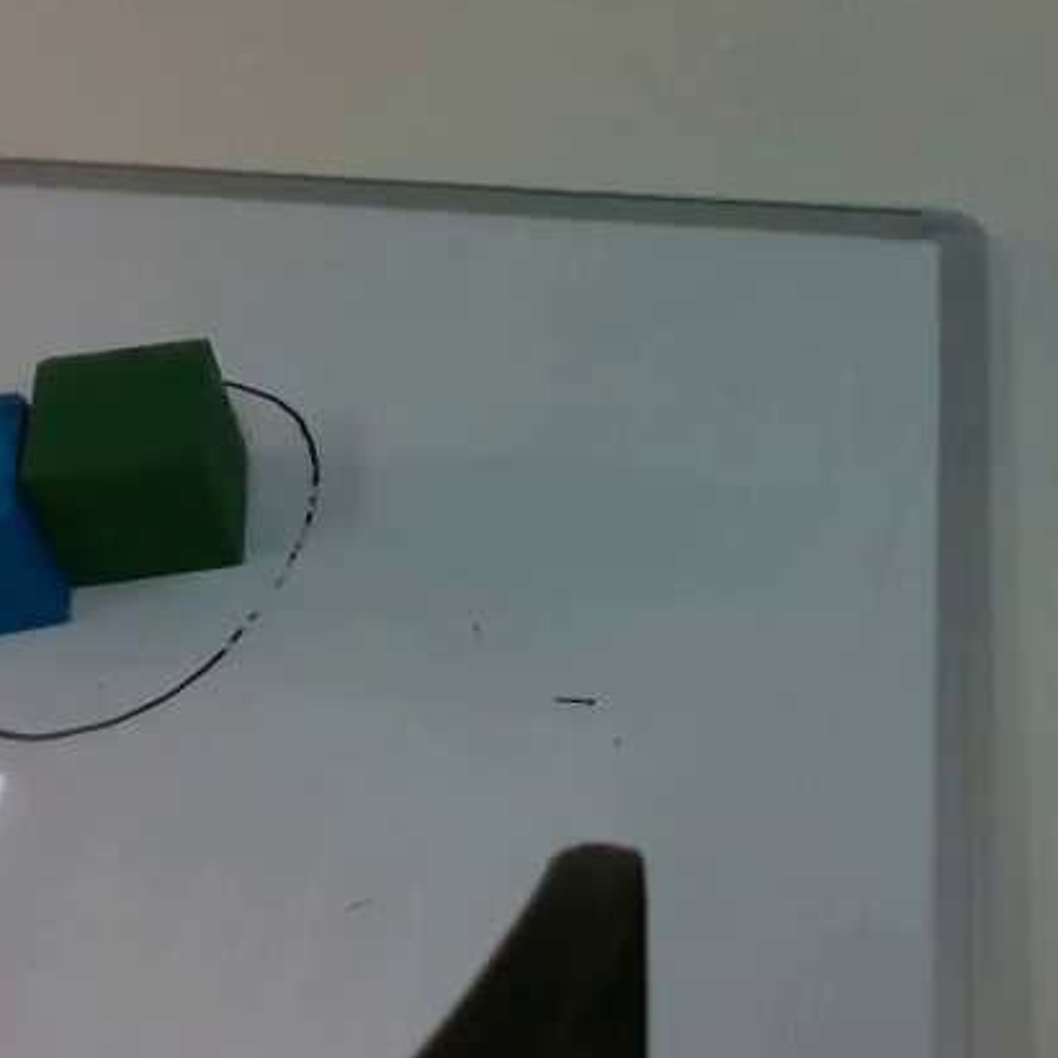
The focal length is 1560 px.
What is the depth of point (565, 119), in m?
0.626
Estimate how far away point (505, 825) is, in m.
0.414
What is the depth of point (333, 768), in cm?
42.5
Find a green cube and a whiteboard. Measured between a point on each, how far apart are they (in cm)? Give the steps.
Green cube: pixel (135, 449), depth ~ 43.5 cm
Whiteboard: pixel (631, 449), depth ~ 50.3 cm
Difference in the image plane ~ 13.3 cm
Depth difference = 50.3 - 43.5 = 6.8 cm
Distance = sqrt(difference in the image plane**2 + depth difference**2) = sqrt(13.3**2 + 6.8**2) = 14.9 cm
